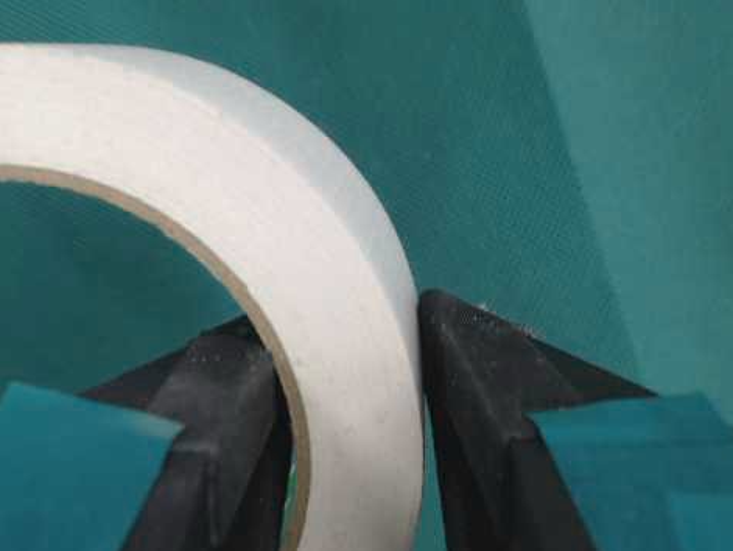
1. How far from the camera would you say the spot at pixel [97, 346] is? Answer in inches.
9.3 in.
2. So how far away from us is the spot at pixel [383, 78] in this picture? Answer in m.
0.227 m.
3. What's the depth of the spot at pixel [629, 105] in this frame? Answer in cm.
22.5 cm.
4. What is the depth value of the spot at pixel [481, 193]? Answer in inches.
9.0 in.
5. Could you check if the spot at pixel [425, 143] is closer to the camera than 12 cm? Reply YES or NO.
NO.
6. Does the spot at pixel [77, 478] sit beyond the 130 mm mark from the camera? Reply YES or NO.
NO.
